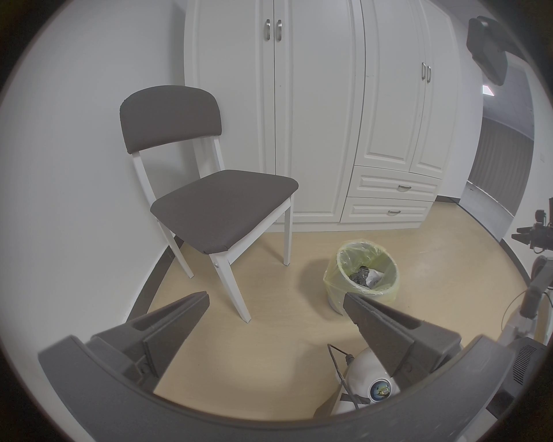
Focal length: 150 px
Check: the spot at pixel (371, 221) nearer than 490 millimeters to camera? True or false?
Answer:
False
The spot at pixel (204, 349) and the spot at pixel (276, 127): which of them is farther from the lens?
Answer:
spot at pixel (276, 127)
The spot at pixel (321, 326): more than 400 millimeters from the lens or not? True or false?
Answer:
True
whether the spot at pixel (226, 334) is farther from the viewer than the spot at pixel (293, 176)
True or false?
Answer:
False
